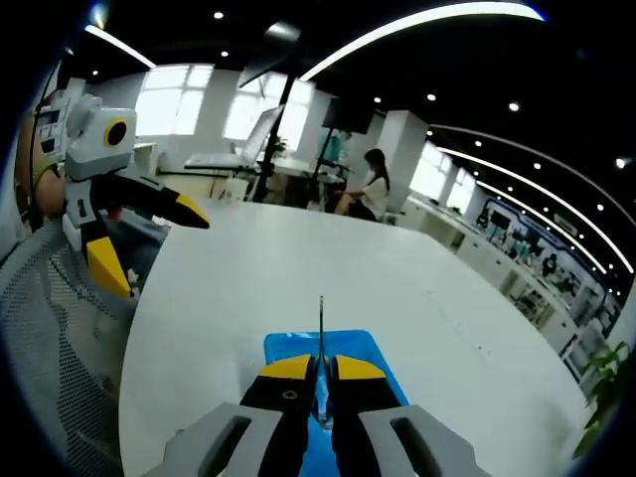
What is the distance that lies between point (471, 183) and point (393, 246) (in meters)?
6.529

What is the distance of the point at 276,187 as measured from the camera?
2.701 metres

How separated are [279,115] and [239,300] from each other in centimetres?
70.1

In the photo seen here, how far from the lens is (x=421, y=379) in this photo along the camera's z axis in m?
0.240

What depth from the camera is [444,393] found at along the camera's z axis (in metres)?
0.219

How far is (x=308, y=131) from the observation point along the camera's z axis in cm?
377.2

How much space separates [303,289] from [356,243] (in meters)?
0.303

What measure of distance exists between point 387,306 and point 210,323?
1.009ft

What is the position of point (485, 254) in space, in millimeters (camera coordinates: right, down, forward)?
(1990, -5, 1958)

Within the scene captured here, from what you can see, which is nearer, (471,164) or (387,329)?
(387,329)

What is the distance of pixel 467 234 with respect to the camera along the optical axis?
2254 mm

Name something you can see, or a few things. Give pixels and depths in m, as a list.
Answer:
- blue container (282, 351): 0.198 m

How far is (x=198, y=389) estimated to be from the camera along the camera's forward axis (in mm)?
153

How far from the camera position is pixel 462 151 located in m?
3.881

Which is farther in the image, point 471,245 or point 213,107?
point 213,107

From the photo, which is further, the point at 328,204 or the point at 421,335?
the point at 328,204

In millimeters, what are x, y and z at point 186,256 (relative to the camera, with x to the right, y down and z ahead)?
(-240, 3, 323)

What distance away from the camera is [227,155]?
79.5 cm
